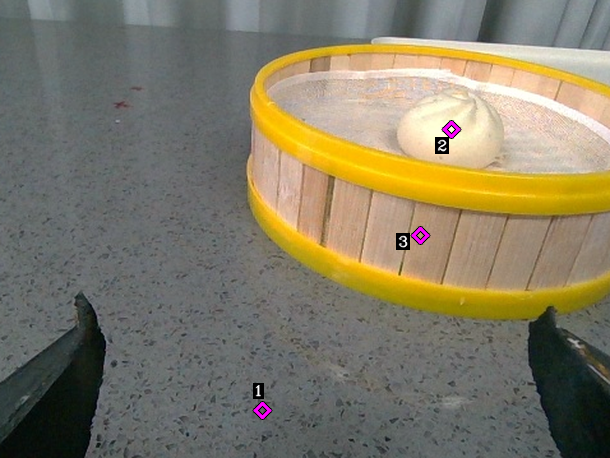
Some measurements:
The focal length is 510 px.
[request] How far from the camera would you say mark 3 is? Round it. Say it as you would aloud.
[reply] twenty-one centimetres
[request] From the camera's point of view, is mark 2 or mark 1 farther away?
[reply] mark 2
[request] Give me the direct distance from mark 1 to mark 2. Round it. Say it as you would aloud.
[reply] eighteen centimetres
